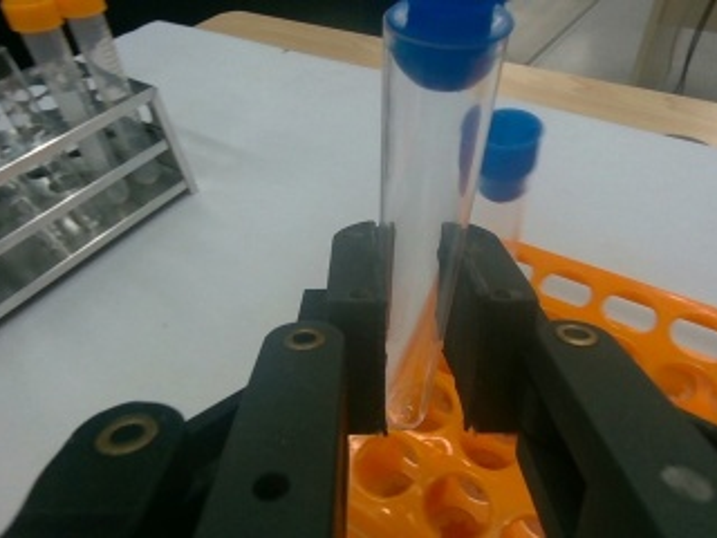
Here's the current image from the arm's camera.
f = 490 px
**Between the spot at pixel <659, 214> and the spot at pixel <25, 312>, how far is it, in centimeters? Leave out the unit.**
35.2

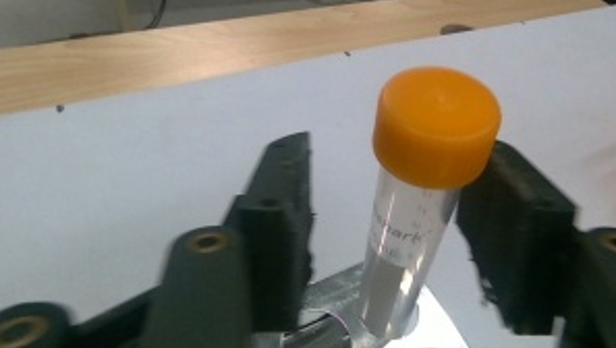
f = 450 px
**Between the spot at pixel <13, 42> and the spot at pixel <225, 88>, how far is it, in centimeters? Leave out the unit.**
142.7

